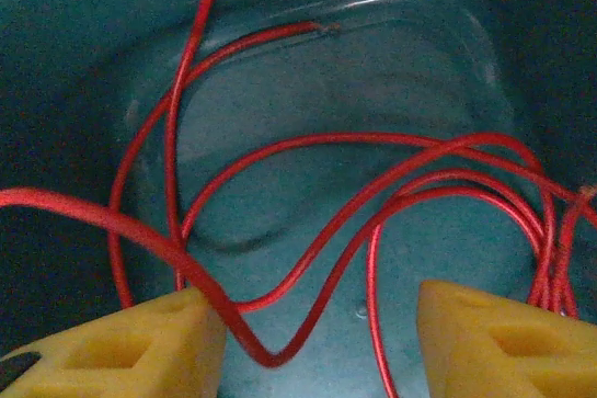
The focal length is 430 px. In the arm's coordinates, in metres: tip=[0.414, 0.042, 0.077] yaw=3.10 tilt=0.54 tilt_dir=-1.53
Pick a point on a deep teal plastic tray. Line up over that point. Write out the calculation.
Deep teal plastic tray: at (496, 4)
Spot straight below the gripper: (327, 262)
Offset right in the image ≈ 0.057 m
Offset up in the image ≈ 0.083 m
Image right, in the arm's axes = (cos(yaw), sin(yaw)) = (cos(3.10), sin(3.10)) = (-0.999, 0.042)
Image up, in the arm's axes = (-sin(yaw), cos(yaw)) = (-0.042, -0.999)
Move = offset right · image right + offset up · image up = 0.057 · (-0.999, 0.042) + 0.083 · (-0.042, -0.999) = (-0.060, -0.081) m
Goal = tip + move = (0.414, 0.042) + (-0.060, -0.081) = (0.354, -0.039) m
Distance to move = √((-0.060)² + (-0.081)²) = 0.101 m
Lined up before moving (within 0.02 m)? 0.101 ≥ 0.02, so no
